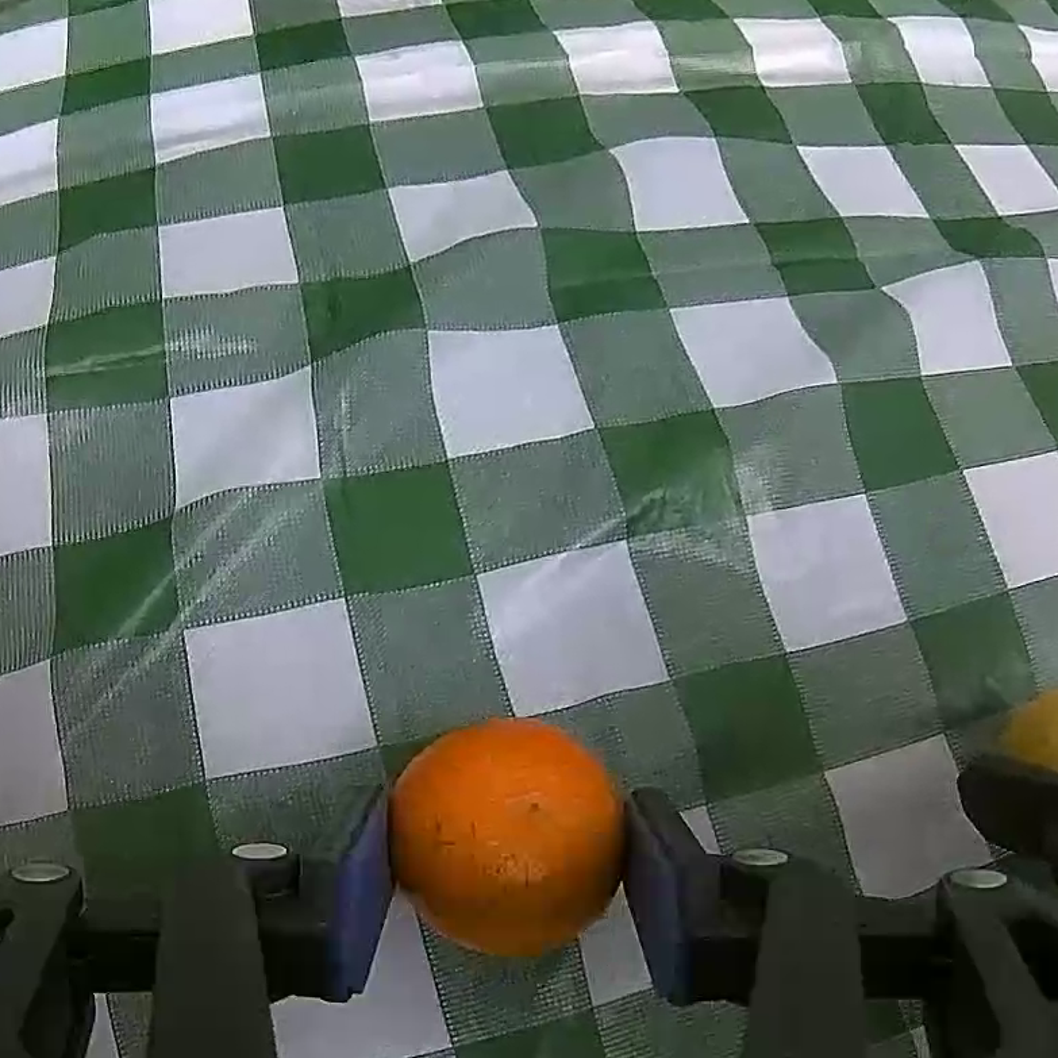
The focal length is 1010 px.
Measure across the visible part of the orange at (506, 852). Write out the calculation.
Physical size ≈ 3.5 cm
Edge pixels: (506, 719), (506, 957)
Apparent size = 957 − 719 = 238 px
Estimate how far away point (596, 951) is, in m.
0.18
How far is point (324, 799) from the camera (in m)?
0.18
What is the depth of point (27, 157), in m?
0.25
